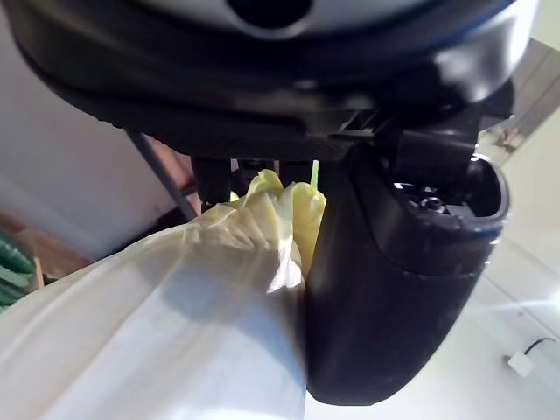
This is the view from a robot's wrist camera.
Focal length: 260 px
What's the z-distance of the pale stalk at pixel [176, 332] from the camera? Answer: Looks like 6.1 centimeters.
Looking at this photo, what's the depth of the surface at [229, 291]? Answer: 7.2 centimeters or so.
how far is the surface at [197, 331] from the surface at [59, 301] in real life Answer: About 3.5 centimeters.
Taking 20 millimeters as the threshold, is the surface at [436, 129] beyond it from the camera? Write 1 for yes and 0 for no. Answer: 1
